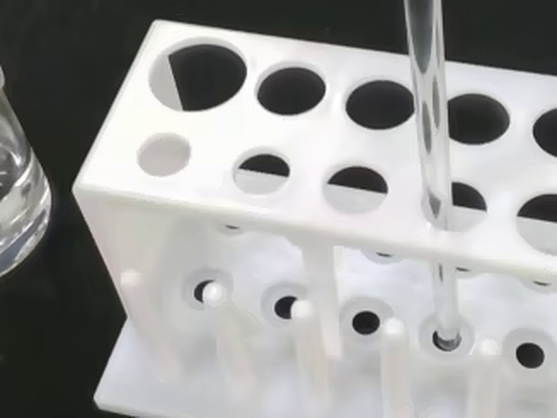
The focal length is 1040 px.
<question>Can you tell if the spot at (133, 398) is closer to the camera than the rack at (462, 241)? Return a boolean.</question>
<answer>False</answer>
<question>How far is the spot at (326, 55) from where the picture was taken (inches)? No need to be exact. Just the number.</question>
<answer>13</answer>
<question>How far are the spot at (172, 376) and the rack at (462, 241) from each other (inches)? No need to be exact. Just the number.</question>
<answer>5</answer>
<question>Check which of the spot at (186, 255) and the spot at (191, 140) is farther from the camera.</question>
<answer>spot at (186, 255)</answer>
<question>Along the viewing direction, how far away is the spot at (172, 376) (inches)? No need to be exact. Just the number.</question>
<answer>14</answer>
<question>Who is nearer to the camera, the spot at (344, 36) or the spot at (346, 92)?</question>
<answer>spot at (346, 92)</answer>
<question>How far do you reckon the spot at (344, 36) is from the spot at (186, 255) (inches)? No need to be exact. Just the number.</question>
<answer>5</answer>
